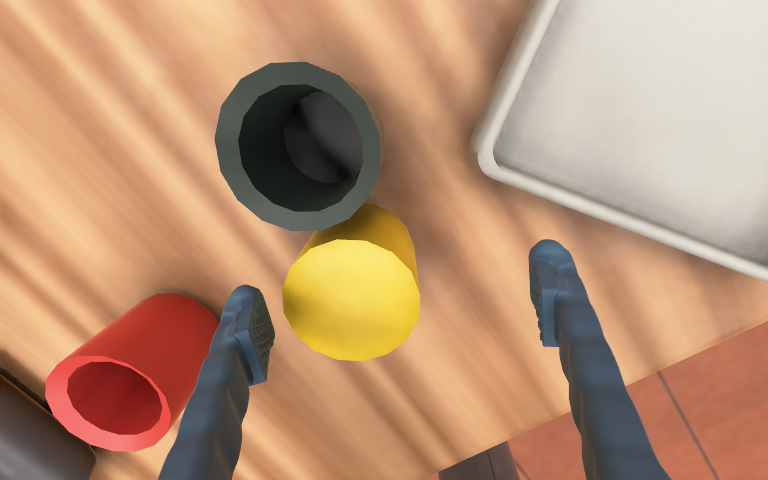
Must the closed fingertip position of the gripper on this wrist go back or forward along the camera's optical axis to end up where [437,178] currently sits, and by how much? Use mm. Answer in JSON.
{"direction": "forward", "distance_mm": 57}

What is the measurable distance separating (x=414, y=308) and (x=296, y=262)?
0.064 metres

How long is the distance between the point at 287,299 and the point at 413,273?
0.066 meters

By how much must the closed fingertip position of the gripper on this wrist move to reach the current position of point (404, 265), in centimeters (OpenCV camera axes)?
(0.5, -1.2, 0.2)

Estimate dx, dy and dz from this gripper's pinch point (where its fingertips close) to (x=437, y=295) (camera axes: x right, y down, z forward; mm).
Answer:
(33, 15, 86)

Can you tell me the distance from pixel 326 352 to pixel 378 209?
93mm

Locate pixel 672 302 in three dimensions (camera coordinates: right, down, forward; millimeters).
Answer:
(207, 45, 257)

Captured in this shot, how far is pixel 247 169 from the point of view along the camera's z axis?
166 mm

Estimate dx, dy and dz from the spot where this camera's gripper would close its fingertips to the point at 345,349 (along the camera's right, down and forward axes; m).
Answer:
(-0.026, 0.033, 0.014)

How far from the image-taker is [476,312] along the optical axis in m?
0.265

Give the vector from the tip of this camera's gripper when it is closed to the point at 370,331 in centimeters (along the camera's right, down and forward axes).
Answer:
(-1.2, 2.2, 1.0)

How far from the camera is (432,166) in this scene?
0.752 ft

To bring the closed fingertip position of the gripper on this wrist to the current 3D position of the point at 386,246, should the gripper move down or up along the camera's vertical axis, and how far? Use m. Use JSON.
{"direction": "up", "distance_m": 0.022}

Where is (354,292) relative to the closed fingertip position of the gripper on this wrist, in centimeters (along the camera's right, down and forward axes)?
(-2.0, 0.1, 0.2)

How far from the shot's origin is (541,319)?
135 mm

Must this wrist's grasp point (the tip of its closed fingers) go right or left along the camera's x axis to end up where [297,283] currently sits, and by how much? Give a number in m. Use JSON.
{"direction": "left", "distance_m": 0.048}

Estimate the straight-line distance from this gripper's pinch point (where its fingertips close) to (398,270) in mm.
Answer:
10

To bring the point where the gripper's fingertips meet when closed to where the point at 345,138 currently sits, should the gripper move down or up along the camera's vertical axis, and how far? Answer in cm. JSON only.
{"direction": "up", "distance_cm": 8.8}

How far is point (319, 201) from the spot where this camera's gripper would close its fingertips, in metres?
0.061

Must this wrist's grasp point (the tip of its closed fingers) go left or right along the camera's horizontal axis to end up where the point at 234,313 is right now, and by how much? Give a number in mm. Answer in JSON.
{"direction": "left", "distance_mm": 71}
